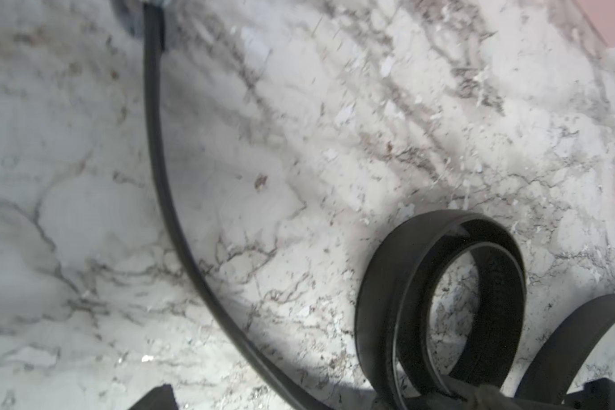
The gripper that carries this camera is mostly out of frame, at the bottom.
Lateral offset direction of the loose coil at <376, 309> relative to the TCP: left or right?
right
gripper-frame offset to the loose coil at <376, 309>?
3.3 cm to the right, then 2.6 cm down, then 7.0 cm forward
